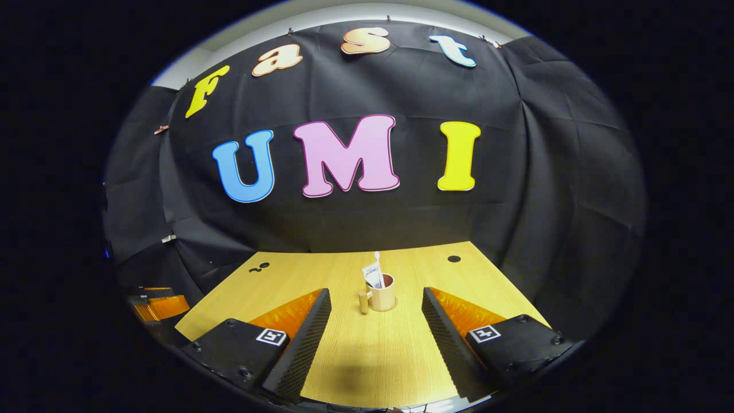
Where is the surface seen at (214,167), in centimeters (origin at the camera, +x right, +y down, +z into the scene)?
(-69.0, -22.2, 59.0)

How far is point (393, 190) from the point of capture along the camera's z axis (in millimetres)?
665

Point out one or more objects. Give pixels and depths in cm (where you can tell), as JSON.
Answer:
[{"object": "toothbrush", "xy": [377, 257]}, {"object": "thin round coaster", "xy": [383, 309], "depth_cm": 43.2}, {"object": "pale wooden desktop", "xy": [356, 350], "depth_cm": 30.2}]

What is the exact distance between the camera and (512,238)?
2.211 ft

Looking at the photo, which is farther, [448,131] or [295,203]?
[295,203]

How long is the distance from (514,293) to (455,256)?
317 millimetres

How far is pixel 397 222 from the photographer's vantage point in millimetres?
722

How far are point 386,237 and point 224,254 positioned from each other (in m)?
0.881

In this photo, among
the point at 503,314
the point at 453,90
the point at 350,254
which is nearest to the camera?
the point at 503,314

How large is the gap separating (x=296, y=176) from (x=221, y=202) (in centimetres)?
43.7

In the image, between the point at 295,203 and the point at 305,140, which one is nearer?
the point at 305,140

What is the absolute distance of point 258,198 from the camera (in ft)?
2.179

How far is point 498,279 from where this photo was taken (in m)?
0.469

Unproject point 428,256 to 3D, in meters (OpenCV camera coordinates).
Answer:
(0.245, 0.207, 0.702)

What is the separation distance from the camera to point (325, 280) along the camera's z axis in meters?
0.607

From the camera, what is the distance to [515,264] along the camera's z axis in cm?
63.1

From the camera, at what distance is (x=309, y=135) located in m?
0.579

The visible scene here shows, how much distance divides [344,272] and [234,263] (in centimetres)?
68.1
